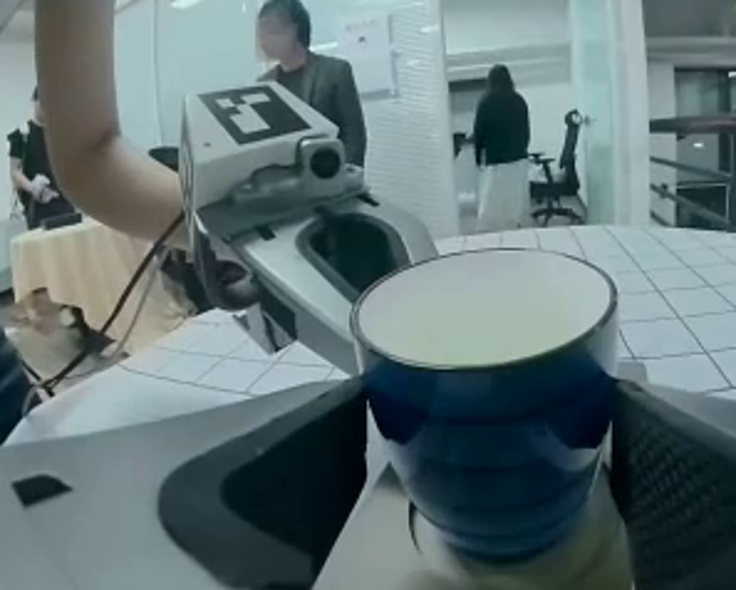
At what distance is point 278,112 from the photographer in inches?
7.74

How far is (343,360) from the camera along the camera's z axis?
150mm

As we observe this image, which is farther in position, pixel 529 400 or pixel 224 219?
pixel 224 219

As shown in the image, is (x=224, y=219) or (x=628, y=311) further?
(x=628, y=311)

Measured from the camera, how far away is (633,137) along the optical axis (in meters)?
1.343

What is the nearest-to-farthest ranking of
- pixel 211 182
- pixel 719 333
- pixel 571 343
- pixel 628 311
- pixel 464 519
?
pixel 571 343 < pixel 464 519 < pixel 211 182 < pixel 719 333 < pixel 628 311

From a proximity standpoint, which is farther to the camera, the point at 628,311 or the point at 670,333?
the point at 628,311

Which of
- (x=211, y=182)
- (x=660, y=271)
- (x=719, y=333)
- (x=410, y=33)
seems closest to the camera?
(x=211, y=182)

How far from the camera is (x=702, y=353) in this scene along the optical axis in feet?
0.867

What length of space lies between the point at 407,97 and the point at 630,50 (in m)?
1.212

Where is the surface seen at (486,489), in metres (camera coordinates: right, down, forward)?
(0.025, 0.048, 0.085)

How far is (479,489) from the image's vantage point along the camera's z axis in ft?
0.281

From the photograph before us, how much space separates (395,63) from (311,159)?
2.027 metres

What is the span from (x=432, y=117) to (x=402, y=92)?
0.752 feet

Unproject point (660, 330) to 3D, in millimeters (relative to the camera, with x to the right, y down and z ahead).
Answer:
(305, 54, 325)

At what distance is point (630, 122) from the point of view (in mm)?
1324

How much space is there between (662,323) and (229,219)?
424mm

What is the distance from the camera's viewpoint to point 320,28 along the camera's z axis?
1.934m

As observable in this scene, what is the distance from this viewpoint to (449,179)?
1903 mm

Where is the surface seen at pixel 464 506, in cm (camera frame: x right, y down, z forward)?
(2.1, 5.5, 9.1)

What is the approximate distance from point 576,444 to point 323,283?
0.112 m

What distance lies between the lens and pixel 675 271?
0.451 metres

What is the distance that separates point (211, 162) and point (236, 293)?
67mm
